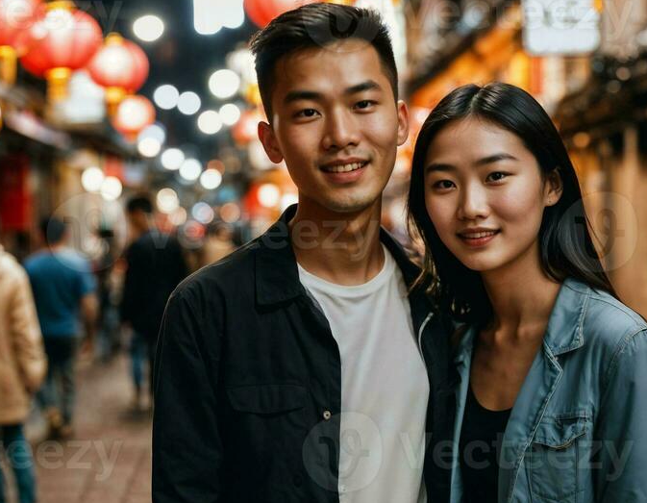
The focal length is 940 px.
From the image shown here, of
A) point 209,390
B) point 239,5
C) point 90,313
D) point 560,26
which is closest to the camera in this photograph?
point 209,390

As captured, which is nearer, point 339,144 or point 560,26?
point 339,144

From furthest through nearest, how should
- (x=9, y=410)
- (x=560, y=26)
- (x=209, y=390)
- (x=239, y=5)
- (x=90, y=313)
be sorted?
(x=239, y=5) → (x=90, y=313) → (x=560, y=26) → (x=9, y=410) → (x=209, y=390)

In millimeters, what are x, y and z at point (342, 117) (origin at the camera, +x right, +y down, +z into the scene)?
(57, -402, 2833)

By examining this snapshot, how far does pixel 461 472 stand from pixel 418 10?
2646 centimetres

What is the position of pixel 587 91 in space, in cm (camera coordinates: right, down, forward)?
(333, -201, 1193)

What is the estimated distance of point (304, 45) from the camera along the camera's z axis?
2.86m

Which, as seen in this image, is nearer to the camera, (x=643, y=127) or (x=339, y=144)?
(x=339, y=144)

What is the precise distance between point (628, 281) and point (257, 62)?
11425 millimetres

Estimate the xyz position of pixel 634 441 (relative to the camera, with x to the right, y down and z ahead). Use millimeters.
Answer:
(843, 516, 2552)

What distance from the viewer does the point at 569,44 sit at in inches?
471

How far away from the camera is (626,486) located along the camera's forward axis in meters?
2.56

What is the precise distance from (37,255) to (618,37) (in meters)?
8.41

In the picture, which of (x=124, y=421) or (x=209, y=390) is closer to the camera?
(x=209, y=390)

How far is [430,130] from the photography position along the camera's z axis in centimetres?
303

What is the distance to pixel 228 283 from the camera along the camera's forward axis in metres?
2.85

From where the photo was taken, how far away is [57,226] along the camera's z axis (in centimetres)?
1217

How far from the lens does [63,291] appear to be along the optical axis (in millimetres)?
12025

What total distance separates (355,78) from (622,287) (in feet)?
38.3

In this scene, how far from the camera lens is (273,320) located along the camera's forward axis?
9.38ft

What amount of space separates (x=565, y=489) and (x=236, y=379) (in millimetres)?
1005

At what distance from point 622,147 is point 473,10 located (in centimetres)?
978

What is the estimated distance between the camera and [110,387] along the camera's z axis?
17468 millimetres
